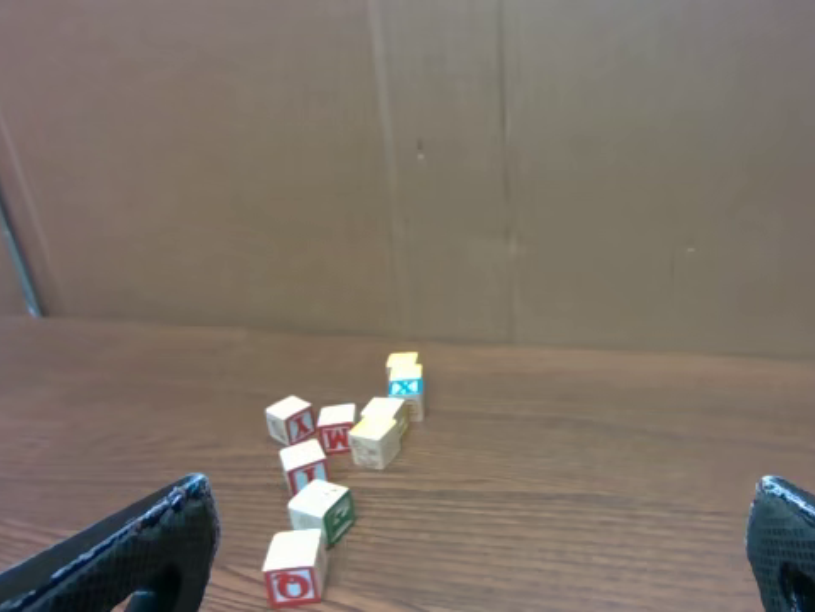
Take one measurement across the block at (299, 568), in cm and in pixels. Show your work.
Real span: about 3.6 cm
Endpoints: (264, 568), (326, 568)
Span in pixels = 326 - 264 = 62 px
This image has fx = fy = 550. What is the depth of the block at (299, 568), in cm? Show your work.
Depth = focal length * real span / span in pixels = 550 * 3.6 / 62 = 31.9 cm
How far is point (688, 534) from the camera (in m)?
0.360
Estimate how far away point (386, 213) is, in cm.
65.4
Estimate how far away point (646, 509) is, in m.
0.385
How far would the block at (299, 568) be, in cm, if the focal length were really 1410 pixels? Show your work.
Depth = focal length * real span / span in pixels = 1410 * 3.6 / 62 = 81.9 cm
